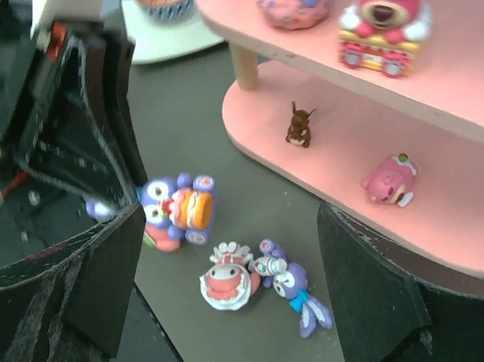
- Quick one: is the pink figurine at (387, 185) under 9 cm wide? Yes or no?
- yes
- Need depth of the purple figurine at (288, 276) from the camera. Round it.
- 32 cm
- Along the viewing direction, how far away is the brown figurine at (298, 136)? Round it.
- 39 cm
- How far is the pink figurine at (387, 185) from me, looking through this camera? Round it.
- 33 cm
